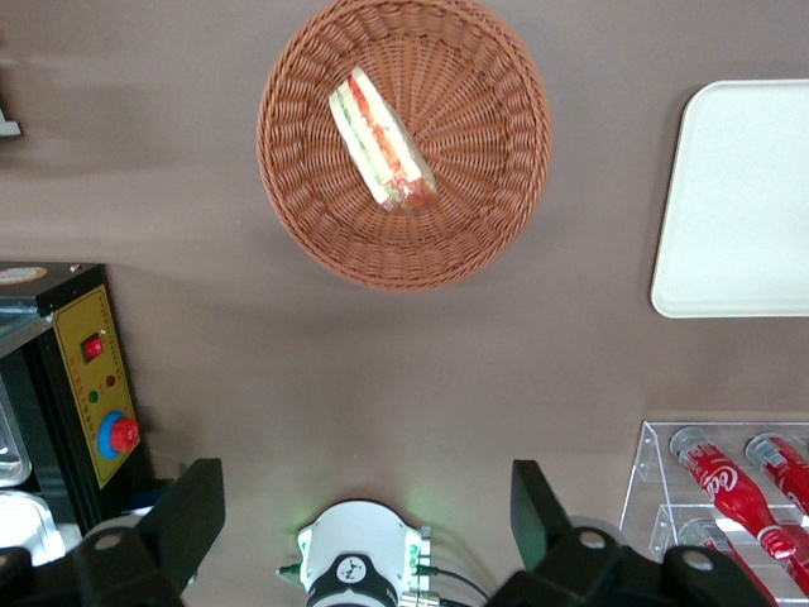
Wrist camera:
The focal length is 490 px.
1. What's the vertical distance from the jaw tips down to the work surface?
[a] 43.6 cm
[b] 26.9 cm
[a] 43.6 cm
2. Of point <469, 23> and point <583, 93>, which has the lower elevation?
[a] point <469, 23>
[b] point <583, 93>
[b] point <583, 93>
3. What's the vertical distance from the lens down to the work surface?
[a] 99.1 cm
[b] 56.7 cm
[b] 56.7 cm
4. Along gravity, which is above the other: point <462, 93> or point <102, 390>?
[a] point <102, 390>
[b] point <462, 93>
[a] point <102, 390>
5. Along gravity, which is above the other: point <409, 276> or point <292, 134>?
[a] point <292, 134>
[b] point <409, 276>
[b] point <409, 276>
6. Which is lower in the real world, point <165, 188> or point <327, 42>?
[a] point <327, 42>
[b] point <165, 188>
[b] point <165, 188>
